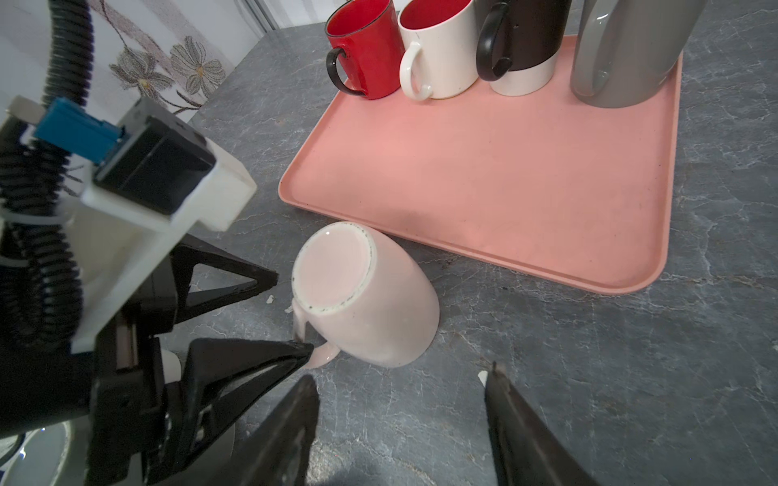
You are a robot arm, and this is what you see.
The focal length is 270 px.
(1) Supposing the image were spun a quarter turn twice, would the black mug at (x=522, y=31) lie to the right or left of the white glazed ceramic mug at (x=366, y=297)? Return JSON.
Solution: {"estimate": "left"}
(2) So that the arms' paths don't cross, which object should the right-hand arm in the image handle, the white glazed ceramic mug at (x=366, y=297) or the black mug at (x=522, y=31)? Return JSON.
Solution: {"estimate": "the black mug"}
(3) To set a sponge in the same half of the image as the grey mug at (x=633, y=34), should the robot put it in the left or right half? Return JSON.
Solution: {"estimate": "right"}
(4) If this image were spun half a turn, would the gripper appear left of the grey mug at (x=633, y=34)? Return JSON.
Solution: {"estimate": "no"}
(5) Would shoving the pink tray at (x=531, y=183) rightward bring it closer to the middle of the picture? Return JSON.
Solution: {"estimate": "no"}
